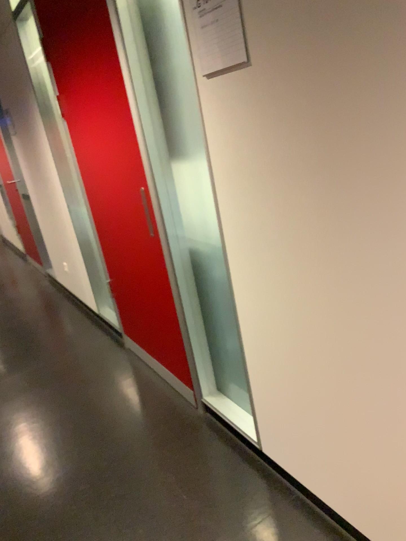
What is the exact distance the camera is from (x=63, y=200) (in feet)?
10.7

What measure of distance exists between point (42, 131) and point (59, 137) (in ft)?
1.06

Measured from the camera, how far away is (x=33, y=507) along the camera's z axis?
1872 millimetres

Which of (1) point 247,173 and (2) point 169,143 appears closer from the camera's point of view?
(1) point 247,173

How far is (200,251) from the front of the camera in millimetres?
1904

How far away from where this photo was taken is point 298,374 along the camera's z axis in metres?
1.41

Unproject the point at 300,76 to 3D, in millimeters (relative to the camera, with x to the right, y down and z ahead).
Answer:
(221, -425, 1021)

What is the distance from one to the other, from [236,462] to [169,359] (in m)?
0.69

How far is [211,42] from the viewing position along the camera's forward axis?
4.06 ft

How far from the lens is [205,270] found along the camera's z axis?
76.0 inches

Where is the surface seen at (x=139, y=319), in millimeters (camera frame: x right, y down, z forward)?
(-357, 312, 2592)

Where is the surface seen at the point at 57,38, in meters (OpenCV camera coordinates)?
(-0.71, -1.11, 2.23)

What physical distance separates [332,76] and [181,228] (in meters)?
1.11

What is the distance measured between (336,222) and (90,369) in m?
2.20

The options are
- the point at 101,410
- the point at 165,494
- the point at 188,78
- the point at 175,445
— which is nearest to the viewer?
the point at 188,78

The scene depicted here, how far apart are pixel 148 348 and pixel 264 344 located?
1.26 m

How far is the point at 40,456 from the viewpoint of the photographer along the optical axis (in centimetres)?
217

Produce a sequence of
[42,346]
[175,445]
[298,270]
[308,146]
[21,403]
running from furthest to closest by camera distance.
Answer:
[42,346] > [21,403] > [175,445] > [298,270] > [308,146]

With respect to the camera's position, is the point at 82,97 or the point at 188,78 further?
the point at 82,97

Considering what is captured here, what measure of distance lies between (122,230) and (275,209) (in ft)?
4.15

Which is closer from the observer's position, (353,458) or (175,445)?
(353,458)

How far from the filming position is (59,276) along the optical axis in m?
4.35

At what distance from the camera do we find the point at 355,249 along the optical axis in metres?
1.05
